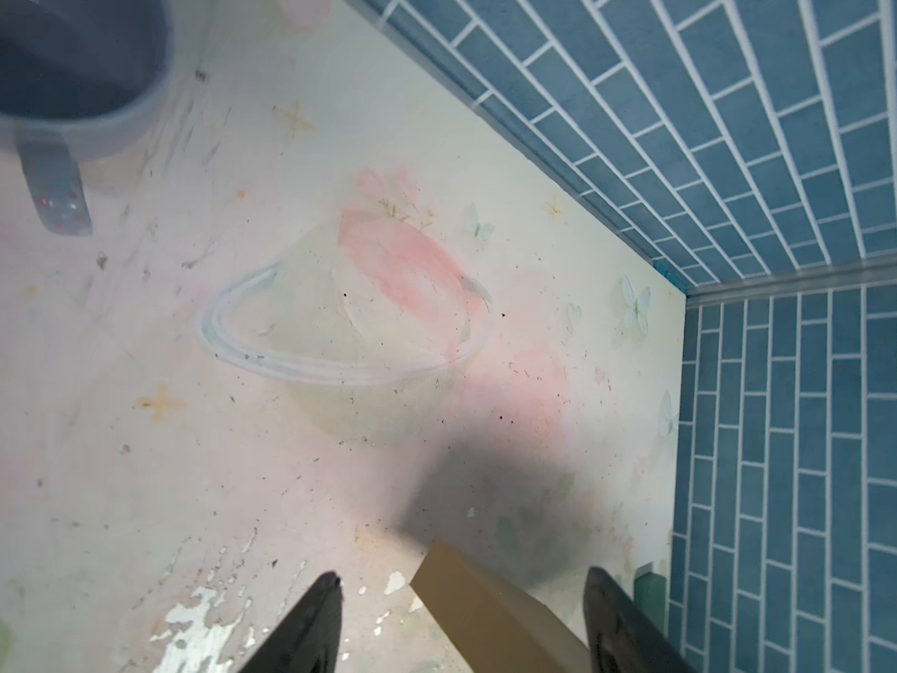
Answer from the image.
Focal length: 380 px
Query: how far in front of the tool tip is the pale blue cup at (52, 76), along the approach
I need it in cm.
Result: Around 19.3 cm
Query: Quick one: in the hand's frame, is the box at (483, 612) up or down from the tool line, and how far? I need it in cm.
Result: Down by 17.1 cm
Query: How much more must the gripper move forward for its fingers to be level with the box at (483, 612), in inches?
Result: Around 4.0 in
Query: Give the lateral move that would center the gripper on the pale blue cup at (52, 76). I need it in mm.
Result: Left by 218 mm
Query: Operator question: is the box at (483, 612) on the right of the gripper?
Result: Yes
